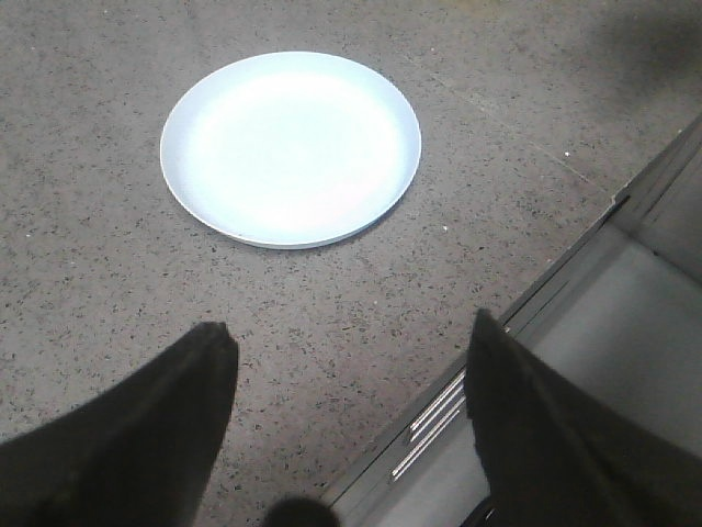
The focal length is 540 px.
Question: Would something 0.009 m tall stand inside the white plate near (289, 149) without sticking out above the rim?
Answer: yes

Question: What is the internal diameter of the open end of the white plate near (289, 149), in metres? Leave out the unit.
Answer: 0.172

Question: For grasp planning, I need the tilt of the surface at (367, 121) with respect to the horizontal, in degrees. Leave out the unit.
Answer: 11

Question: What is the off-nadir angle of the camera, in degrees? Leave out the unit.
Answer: 31

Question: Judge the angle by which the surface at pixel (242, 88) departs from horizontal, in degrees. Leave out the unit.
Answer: 30

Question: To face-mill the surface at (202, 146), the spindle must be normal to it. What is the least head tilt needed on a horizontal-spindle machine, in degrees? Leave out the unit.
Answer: 75

